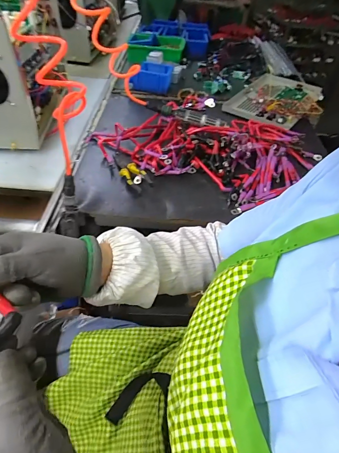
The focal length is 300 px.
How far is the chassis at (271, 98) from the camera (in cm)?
107.5
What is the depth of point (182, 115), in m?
0.841
